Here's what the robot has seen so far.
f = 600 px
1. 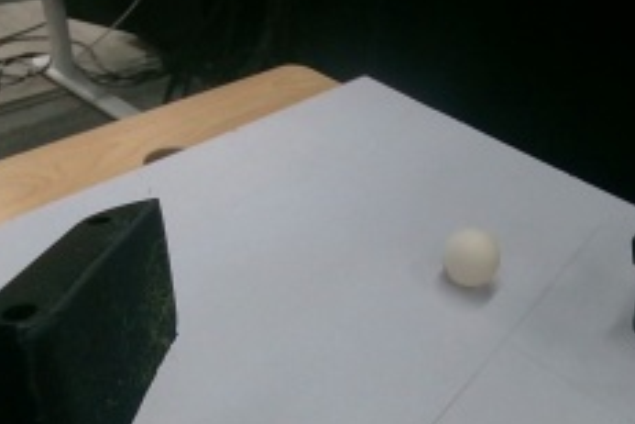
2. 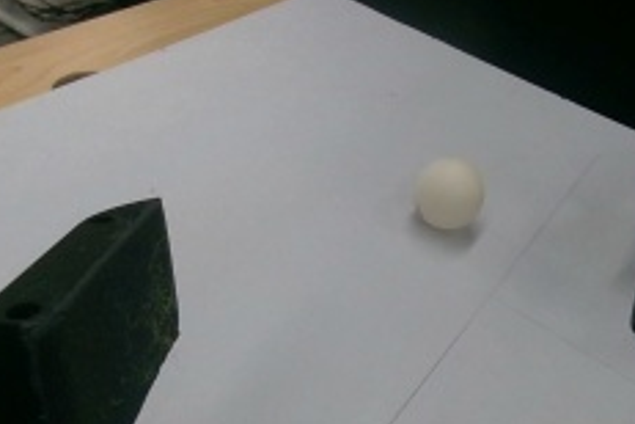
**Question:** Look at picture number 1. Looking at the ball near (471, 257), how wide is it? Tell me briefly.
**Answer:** Around 3.7cm, I'd say.

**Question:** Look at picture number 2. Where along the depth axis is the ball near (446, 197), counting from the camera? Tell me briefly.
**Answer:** The ball near (446, 197) sits about 32.1cm away.

